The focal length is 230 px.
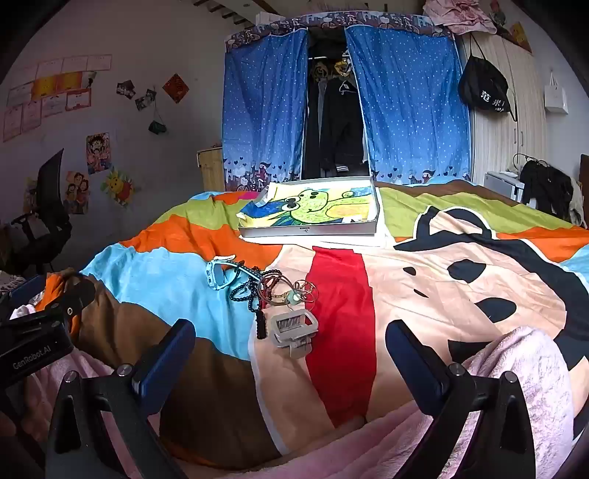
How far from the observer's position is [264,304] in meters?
0.37

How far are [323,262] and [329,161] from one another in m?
1.04

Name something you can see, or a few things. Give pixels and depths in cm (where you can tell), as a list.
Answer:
- pink fleece blanket (515, 369)
- shallow white box (309, 231): 52.3 cm
- light-blue watch (218, 276): 42.6 cm

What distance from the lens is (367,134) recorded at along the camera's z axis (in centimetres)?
111.6

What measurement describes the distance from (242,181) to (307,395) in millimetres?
1538

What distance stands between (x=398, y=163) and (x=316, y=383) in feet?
4.25

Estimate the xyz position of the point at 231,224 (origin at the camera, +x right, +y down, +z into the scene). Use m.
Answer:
(-0.179, -0.095, 0.665)

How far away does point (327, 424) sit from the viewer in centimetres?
18.7

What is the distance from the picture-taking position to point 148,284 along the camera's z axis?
38.1 cm

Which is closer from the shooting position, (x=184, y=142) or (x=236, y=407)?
(x=236, y=407)

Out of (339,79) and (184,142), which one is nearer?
(339,79)

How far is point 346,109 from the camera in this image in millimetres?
1147

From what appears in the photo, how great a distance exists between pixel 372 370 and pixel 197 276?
35.4 centimetres

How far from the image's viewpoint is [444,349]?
21.9cm

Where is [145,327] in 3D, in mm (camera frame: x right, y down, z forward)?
(-223, 110, 285)

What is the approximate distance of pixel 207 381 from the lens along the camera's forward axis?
232mm

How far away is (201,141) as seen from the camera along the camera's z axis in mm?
2455

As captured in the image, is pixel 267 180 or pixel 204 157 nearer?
pixel 267 180
